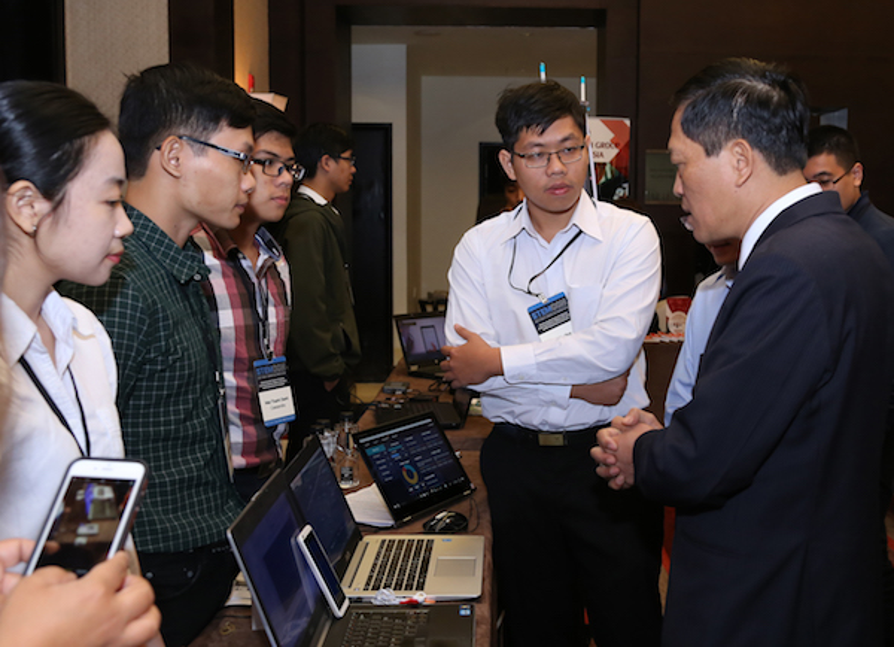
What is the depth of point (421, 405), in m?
3.072
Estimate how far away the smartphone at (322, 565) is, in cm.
139.6
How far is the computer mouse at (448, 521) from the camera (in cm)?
197.8
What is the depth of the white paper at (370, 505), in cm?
208.8
